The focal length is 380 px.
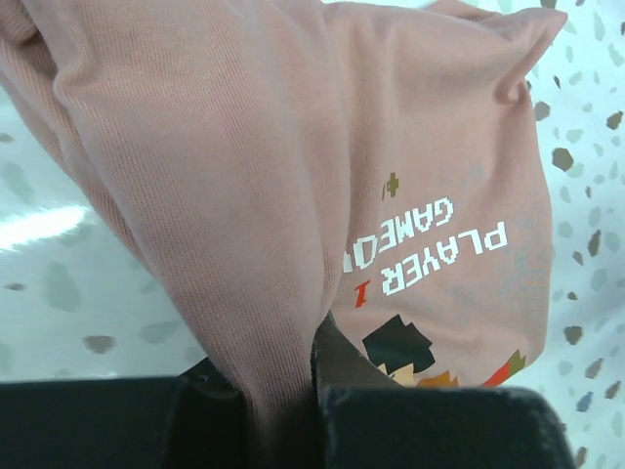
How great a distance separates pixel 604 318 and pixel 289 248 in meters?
0.30

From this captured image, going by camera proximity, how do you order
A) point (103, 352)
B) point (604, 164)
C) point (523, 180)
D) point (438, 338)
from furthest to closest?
point (604, 164)
point (523, 180)
point (438, 338)
point (103, 352)

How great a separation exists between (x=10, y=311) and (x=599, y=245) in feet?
1.18

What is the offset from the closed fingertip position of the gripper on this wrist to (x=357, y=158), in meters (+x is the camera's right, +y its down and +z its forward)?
(0.026, -0.059, 0.021)

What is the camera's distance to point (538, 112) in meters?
0.25

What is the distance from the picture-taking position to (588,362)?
28.4cm

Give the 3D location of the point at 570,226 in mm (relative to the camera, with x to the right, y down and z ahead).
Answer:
(180, -8, 269)

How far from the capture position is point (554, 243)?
0.26 meters

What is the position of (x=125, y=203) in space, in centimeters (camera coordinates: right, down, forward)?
(-4.1, -0.7, 8.0)

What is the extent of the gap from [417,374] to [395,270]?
0.174 ft

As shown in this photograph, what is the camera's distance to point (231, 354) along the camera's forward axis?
83 millimetres

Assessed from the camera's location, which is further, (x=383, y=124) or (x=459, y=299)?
(x=459, y=299)

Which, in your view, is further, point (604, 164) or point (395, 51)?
point (604, 164)

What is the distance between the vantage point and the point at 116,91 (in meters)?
0.08

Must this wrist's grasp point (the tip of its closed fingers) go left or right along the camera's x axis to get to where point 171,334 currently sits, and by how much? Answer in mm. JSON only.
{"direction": "left", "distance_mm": 61}

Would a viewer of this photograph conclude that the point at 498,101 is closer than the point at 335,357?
No

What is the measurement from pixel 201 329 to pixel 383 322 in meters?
0.12

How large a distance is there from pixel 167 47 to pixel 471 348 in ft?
0.66

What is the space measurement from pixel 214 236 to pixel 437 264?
0.477ft

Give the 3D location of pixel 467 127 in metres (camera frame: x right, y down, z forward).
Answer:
(0.082, -0.061, 0.209)

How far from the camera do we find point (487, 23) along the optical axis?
8.03 inches

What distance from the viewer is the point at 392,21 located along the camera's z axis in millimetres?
172

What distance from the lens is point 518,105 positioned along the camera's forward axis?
222 millimetres

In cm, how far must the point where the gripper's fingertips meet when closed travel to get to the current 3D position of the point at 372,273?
4.8

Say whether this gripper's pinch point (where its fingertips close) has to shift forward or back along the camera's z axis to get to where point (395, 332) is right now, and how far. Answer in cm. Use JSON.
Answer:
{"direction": "forward", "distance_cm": 3.9}

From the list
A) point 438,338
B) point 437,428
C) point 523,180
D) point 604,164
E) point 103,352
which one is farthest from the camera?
point 604,164

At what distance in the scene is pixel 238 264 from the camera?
86 mm
